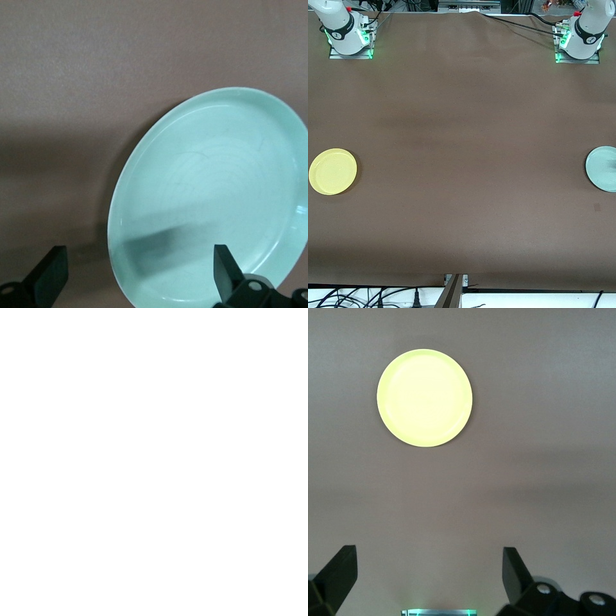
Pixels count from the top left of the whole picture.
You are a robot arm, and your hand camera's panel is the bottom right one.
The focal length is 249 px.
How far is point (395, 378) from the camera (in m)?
0.483
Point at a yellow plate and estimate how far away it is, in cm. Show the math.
Pixel: (425, 397)
Opposite edges: (424, 349), (424, 447)
Size in the image = 447 - 349 = 98 px
Real size ≈ 18.7 cm
Depth = focal length × real size / size in the image = 249 × 18.7 / 98 = 47.5 cm
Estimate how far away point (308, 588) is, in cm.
10.7
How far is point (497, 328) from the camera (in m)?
0.466
